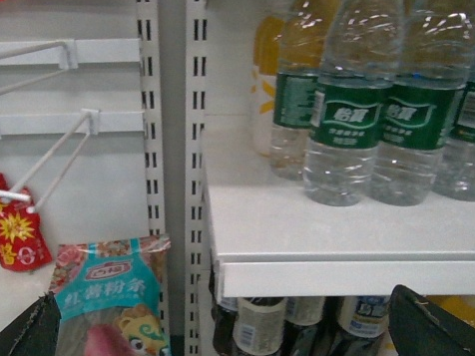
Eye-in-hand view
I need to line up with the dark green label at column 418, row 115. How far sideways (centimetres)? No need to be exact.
20 cm right
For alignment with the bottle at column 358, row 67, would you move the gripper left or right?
right
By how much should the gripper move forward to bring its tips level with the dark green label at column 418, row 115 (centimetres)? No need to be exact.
28 cm
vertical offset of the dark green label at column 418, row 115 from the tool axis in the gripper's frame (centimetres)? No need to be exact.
3 cm down
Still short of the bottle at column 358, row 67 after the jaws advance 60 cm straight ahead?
no
